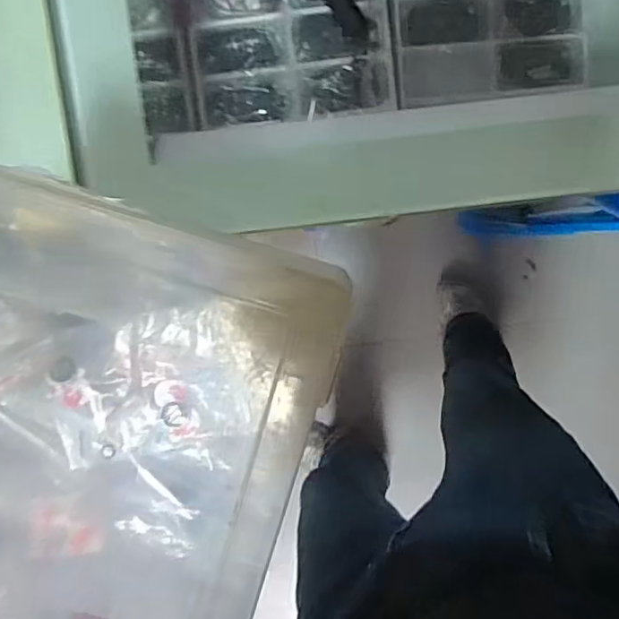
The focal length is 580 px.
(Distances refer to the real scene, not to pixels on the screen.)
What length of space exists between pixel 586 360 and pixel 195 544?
1.212 meters

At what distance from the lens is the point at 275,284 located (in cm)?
23.4

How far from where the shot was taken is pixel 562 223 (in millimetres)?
1004

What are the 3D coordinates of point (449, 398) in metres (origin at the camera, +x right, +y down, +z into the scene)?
(0.198, 0.120, 0.797)

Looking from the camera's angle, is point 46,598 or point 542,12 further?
point 542,12

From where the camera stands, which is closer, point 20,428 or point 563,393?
point 20,428

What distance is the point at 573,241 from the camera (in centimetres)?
120.0

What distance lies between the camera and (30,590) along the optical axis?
29.1 cm

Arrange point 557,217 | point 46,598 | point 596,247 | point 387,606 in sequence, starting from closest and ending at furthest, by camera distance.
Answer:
point 46,598 < point 387,606 < point 557,217 < point 596,247

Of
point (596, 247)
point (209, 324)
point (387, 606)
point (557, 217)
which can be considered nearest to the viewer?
point (209, 324)

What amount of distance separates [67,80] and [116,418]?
225 millimetres

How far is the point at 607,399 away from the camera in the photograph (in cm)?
127.6

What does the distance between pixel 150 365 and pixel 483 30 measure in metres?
0.421

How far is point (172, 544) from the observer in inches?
10.51

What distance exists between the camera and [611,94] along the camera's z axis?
0.336 metres

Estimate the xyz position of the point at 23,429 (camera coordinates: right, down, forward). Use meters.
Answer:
(-0.120, 0.050, 0.264)

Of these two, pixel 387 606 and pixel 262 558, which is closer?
pixel 262 558

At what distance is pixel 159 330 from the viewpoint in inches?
9.51

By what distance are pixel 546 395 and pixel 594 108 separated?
107.6 centimetres

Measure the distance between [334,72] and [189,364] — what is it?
33.4cm

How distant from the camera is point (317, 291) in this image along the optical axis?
0.234 m

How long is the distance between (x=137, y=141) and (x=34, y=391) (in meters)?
0.175

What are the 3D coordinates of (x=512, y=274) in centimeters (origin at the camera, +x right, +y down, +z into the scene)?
(44.4, -7.8, 120.8)
